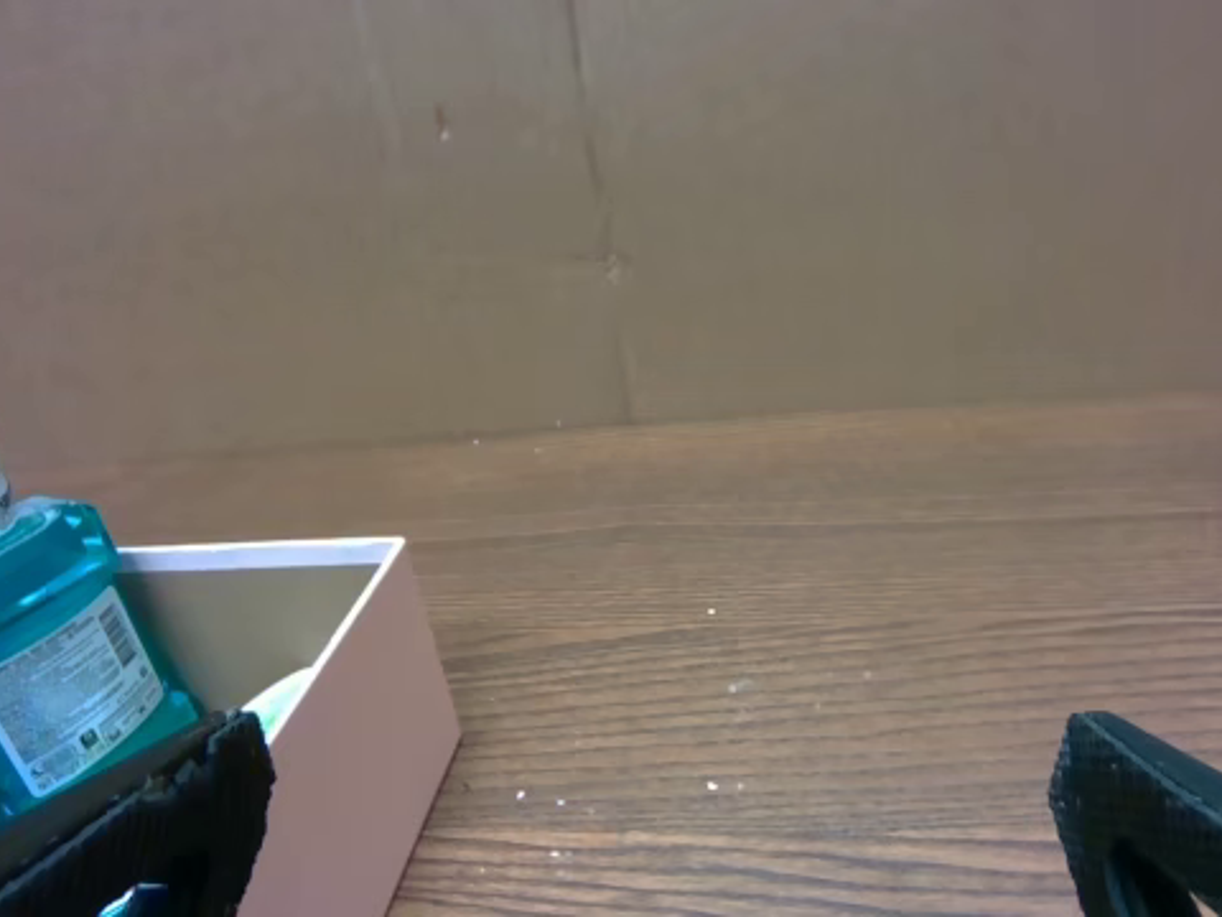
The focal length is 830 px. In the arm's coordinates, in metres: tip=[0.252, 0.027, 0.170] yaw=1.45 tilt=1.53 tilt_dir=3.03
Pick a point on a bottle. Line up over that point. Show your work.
Bottle: at (8, 635)
Going straight down, the gripper lands: below the picture
Offset right in the picture ≈ -0.234 m
Offset up in the picture ≈ 0.154 m
Picture right, in the arm's axes = (cos(yaw), sin(yaw)) = (cos(1.45), sin(1.45)) = (0.121, 0.993)
Picture up, in the arm's axes = (-sin(yaw), cos(yaw)) = (-0.993, 0.121)
Move = offset right · picture right + offset up · picture up = -0.234 · (0.121, 0.993) + 0.154 · (-0.993, 0.121) = (-0.181, -0.214) m
Goal = tip + move = (0.252, 0.027) + (-0.181, -0.214) = (0.071, -0.187) m
Distance to move = √((-0.181)² + (-0.214)²) = 0.280 m
Lined up before the move (within 0.02 m)? 0.280 ≥ 0.02, so no
